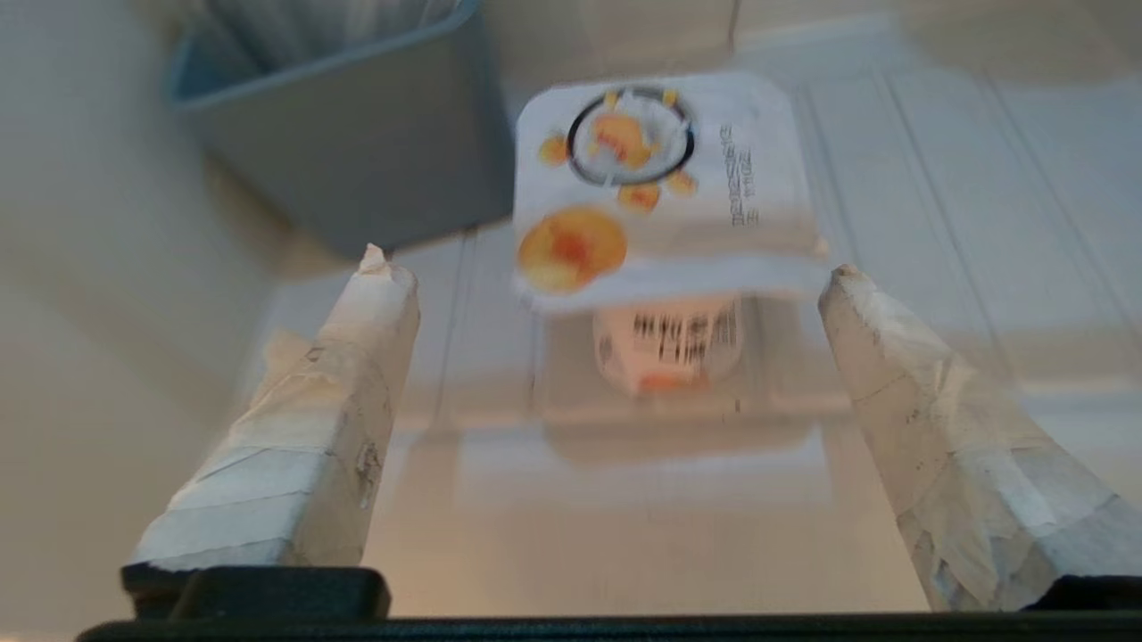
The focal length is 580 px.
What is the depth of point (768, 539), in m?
0.194
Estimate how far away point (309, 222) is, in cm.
26.3
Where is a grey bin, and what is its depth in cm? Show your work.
Position in the image: (362, 135)
Opposite edges: (216, 154), (506, 116)
Size in pixels = √((506 - 216)² + (154 - 116)²) = 292 px
Physical size ≈ 11.5 cm
Distance = focal length × physical size / size in pixels = 580 × 11.5 / 292 = 22.8 cm
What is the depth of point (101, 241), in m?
0.199
